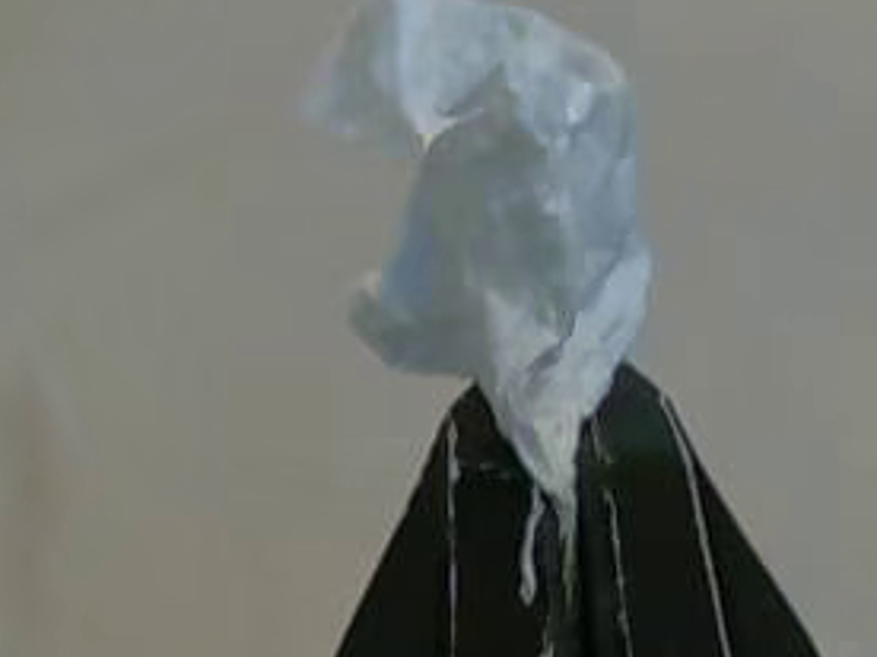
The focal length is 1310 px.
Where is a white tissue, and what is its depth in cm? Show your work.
Location: (513, 287)
Endpoints: (411, 370), (550, 22)
Span in the image = sqrt((550 - 411)^2 + (370 - 22)^2) = 375 px
Real span ≈ 2.8 cm
Distance = focal length * real span / span in the image = 1310 * 2.8 / 375 = 9.8 cm
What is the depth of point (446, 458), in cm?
9.1
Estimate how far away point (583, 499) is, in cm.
8.5
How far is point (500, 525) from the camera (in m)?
0.08
